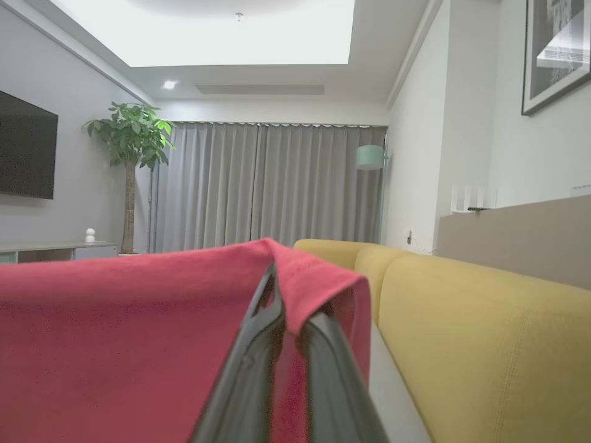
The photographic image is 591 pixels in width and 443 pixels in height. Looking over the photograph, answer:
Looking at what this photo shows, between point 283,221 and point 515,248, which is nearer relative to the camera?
point 515,248

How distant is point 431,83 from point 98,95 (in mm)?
2987

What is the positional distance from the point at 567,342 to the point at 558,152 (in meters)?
1.04

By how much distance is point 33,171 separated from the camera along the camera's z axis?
225.3 centimetres

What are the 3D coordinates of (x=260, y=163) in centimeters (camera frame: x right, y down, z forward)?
(-42.2, -69.9, 373.7)

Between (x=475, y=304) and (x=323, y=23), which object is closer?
(x=475, y=304)

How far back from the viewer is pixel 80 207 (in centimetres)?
280.5

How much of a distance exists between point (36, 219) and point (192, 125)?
6.771ft

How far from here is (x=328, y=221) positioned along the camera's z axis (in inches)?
142.34

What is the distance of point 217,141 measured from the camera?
3812 mm

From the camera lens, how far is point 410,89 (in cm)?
261.8

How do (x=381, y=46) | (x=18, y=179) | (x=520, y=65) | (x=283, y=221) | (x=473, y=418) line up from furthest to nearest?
(x=283, y=221) > (x=381, y=46) > (x=18, y=179) > (x=520, y=65) > (x=473, y=418)

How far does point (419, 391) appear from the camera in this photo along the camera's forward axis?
76.0 centimetres

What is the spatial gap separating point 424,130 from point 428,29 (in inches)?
29.03

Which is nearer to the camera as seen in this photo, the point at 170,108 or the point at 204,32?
the point at 204,32

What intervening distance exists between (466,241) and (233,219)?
9.317 ft

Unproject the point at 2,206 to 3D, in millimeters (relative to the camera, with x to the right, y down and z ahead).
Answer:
(-2123, -115, 2101)

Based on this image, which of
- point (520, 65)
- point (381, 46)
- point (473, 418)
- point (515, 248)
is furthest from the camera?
point (381, 46)

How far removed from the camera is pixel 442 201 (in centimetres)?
170.6

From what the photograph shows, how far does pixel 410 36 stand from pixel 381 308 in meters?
2.17

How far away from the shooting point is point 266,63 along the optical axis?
9.903ft

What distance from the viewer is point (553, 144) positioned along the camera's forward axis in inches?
47.81

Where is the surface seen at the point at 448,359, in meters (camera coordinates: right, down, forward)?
(0.330, 0.298, 0.635)
